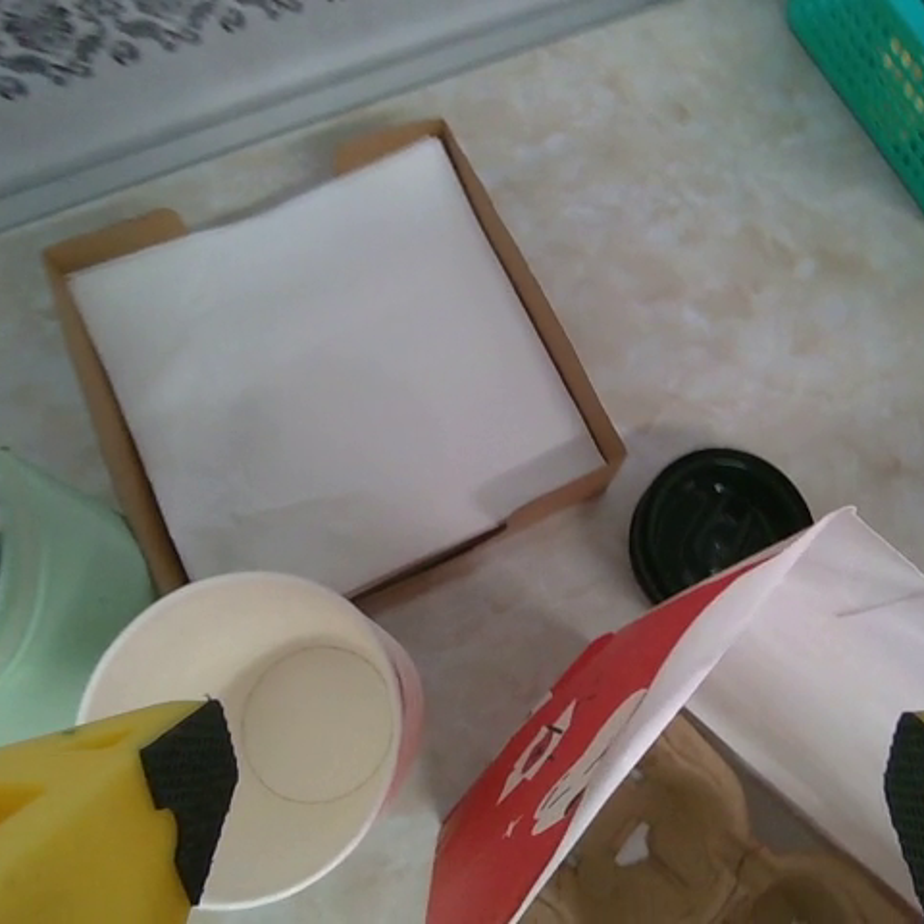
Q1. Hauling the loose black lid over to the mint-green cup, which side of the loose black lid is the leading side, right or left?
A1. left

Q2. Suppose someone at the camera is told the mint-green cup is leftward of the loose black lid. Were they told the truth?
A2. yes

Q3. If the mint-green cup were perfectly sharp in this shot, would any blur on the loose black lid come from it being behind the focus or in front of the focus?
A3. behind the focus

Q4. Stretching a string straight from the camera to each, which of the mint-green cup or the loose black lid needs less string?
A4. the mint-green cup

